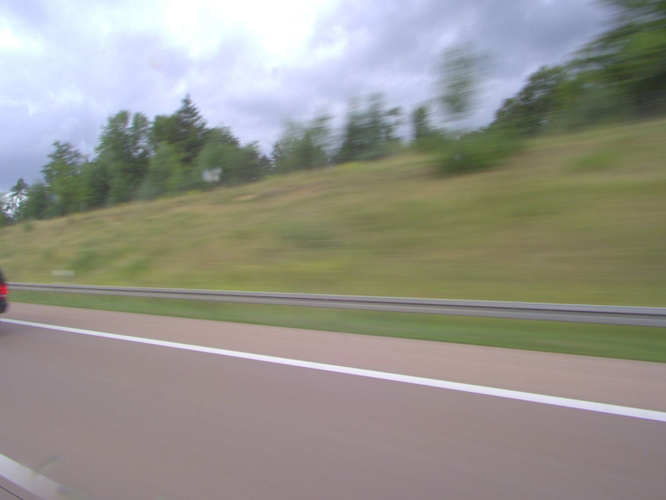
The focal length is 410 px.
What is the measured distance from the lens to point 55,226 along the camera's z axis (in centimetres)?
3843

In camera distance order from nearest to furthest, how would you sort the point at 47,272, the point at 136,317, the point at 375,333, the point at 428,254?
the point at 375,333
the point at 136,317
the point at 428,254
the point at 47,272

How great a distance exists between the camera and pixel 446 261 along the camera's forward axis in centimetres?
1460

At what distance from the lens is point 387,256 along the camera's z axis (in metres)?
16.0

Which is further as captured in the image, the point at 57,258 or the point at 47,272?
the point at 57,258

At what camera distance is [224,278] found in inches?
680

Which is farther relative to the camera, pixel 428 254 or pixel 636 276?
pixel 428 254

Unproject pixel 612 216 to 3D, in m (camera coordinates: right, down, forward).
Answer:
(9.36, -1.06, 14.48)

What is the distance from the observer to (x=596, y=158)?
1859 cm

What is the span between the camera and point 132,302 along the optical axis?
14.7m

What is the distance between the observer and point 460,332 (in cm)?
856

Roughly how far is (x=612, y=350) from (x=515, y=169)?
49.9ft

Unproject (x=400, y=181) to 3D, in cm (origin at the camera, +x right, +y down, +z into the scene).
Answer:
(374, -366, 2347)

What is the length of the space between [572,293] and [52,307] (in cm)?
1633

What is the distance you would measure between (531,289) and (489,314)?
459 cm

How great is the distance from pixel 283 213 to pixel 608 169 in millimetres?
15313

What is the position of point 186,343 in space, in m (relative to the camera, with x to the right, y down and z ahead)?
(-2.79, 1.70, 7.73)

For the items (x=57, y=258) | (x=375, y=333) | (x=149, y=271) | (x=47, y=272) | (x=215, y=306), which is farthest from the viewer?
(x=57, y=258)

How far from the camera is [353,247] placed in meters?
17.3

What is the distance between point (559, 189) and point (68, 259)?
28.5 metres

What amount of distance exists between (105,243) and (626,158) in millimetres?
30026

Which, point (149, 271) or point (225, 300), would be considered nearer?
point (225, 300)

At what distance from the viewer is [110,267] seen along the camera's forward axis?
22756 millimetres
